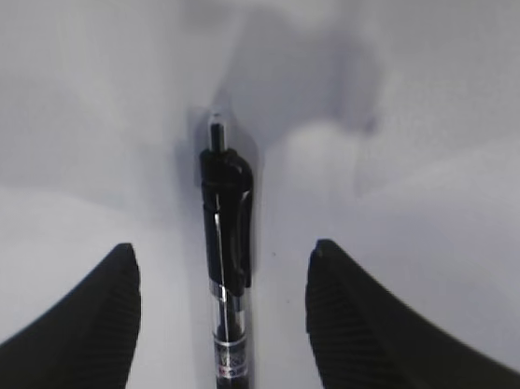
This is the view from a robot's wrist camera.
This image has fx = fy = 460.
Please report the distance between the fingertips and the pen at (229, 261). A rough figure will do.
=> 1 in, roughly.
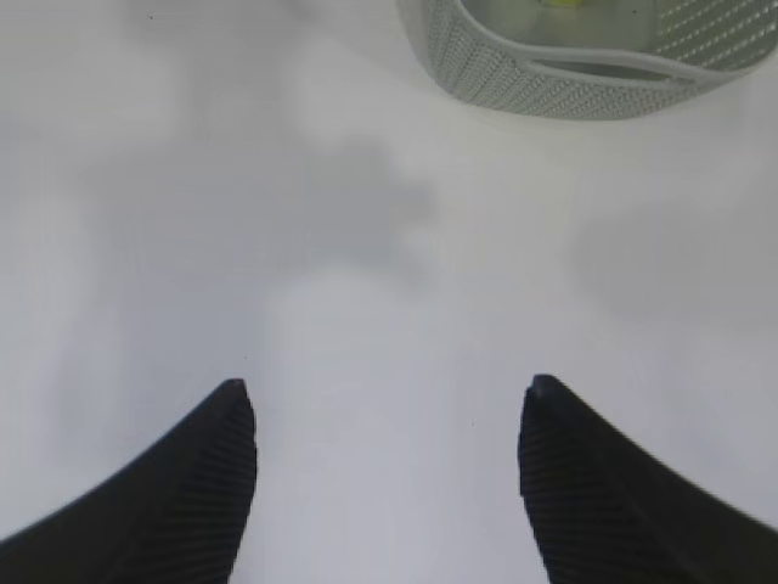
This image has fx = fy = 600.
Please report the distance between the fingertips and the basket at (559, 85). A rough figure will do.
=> 7 in, roughly.
